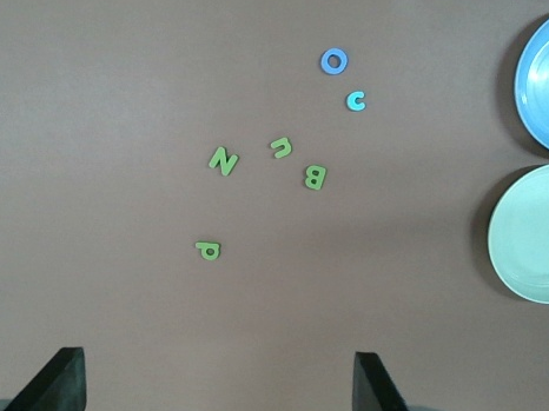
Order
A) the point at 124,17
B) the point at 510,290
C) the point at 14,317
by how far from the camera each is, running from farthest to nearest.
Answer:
1. the point at 510,290
2. the point at 14,317
3. the point at 124,17

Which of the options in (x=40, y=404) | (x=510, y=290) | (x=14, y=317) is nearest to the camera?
(x=40, y=404)

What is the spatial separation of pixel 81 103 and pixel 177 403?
45.3cm

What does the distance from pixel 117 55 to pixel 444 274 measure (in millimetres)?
544

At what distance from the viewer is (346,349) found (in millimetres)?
674

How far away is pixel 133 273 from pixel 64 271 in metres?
0.099

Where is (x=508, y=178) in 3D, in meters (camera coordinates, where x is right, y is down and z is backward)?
(0.323, -0.038, -0.649)

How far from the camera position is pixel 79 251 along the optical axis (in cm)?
62.7

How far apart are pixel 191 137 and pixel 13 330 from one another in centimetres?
38.2

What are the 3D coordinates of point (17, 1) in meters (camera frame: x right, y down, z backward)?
(-0.335, -0.266, -0.569)

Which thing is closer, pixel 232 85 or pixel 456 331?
pixel 232 85

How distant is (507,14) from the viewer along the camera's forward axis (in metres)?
0.614

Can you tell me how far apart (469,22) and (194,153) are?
0.403m

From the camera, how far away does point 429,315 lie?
0.674m

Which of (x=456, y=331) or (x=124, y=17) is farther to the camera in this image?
(x=456, y=331)

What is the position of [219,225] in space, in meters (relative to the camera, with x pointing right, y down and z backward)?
(-0.077, 0.028, -0.633)

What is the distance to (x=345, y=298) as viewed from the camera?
662 millimetres

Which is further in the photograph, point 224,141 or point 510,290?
point 510,290

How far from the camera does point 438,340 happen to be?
2.235 feet

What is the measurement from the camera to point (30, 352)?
64.5 centimetres

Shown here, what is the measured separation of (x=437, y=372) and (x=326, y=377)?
6.48 inches

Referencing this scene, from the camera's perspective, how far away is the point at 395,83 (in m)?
0.618

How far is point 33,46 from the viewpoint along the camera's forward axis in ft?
1.900
